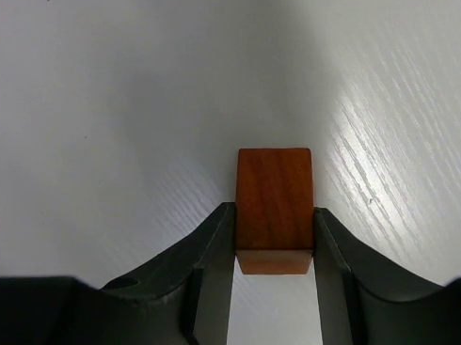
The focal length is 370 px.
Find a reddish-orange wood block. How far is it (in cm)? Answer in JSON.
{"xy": [275, 184], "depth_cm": 14.1}
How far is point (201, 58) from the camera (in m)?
0.141
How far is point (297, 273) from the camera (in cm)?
15.6
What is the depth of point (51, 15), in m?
0.136
